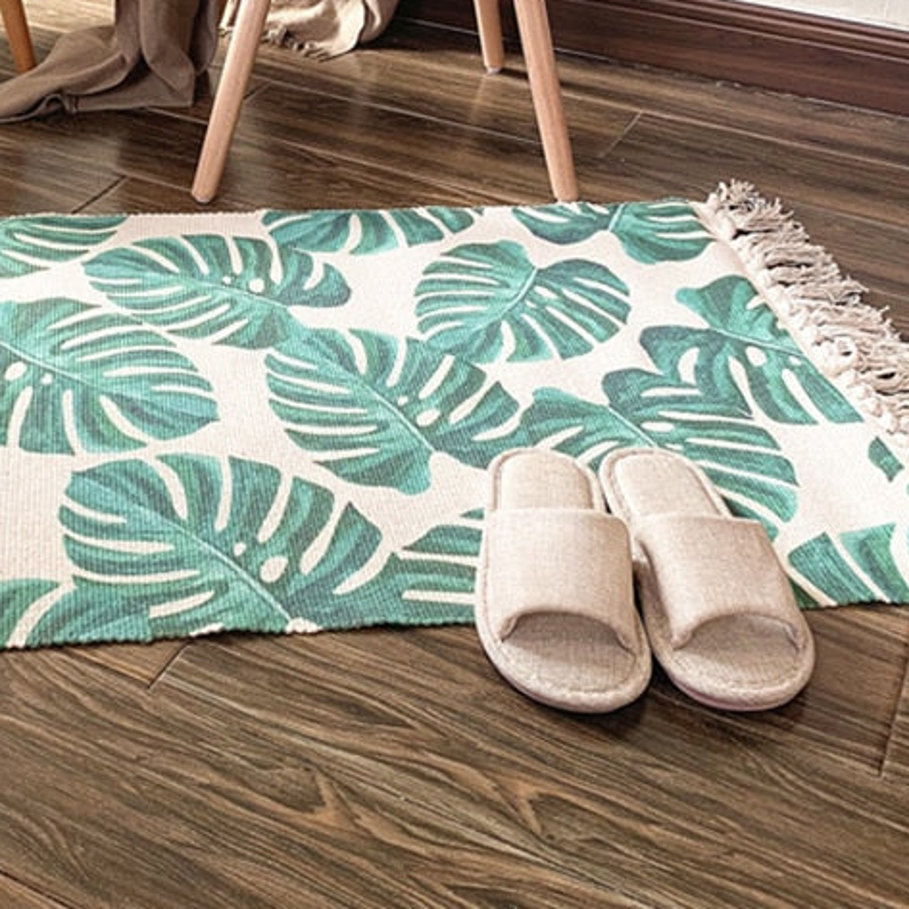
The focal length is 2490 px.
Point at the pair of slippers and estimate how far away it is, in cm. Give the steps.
Location: (602, 567)
Edge pixels: (487, 529), (813, 656)
Span in the image = sqrt((813 - 487)**2 + (656 - 529)**2) = 350 px
Physical span ~ 25.8 cm
Distance from the camera = focal length * physical span / span in the image = 2490 * 25.8 / 350 = 183.5 cm
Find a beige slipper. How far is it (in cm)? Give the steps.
Location: (708, 587)
Edge pixels: (631, 450), (775, 704)
Span in the image = sqrt((775 - 631)**2 + (704 - 450)**2) = 292 px
Physical span ~ 21.5 cm
Distance from the camera = focal length * physical span / span in the image = 2490 * 21.5 / 292 = 183.3 cm
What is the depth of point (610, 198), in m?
2.435
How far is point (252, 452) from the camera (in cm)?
200.4
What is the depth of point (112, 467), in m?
1.980
